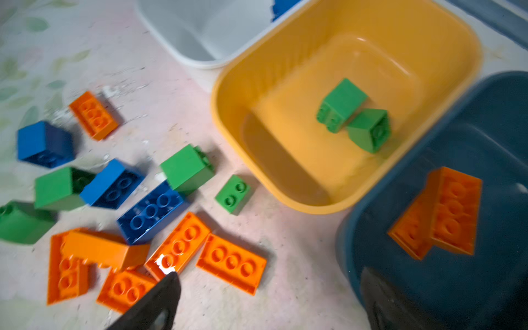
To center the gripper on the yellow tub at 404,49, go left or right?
right
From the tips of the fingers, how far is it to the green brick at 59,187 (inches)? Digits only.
9.5
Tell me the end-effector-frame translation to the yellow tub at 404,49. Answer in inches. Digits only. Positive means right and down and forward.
6.6, -4.3, 7.9
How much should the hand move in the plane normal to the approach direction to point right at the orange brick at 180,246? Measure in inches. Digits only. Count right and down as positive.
-3.6, 2.6
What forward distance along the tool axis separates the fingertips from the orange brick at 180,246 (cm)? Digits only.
8.1
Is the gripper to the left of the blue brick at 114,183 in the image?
No.
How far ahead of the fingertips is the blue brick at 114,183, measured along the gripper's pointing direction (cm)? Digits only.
11.6
